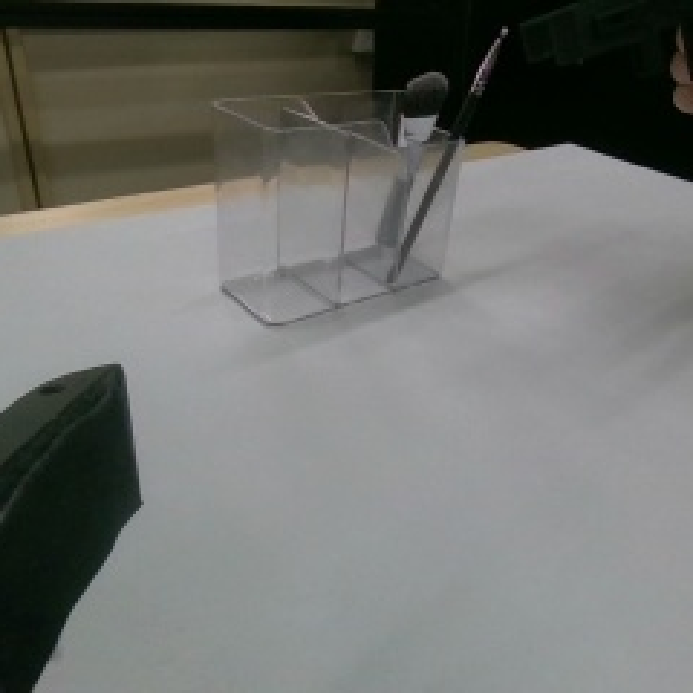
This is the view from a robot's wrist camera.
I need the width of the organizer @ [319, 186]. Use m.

~0.130 meters

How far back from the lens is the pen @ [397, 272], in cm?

~36.0 centimeters

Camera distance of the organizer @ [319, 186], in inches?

~11.6 inches

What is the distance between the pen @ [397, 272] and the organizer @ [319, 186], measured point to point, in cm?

~8.3 centimeters

